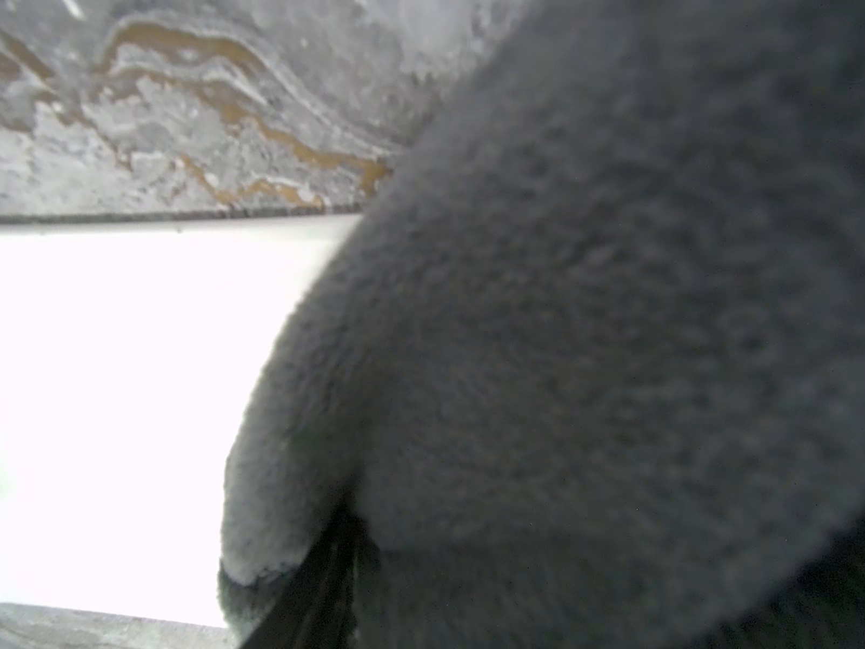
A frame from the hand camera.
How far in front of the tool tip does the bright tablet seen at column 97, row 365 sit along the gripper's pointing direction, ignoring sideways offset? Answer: 17 mm ahead.
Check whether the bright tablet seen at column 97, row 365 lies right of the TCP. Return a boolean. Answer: False
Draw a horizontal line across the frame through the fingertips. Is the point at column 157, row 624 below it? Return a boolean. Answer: True.
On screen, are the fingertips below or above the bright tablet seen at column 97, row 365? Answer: The fingertips appear below the bright tablet seen at column 97, row 365 in the picture.
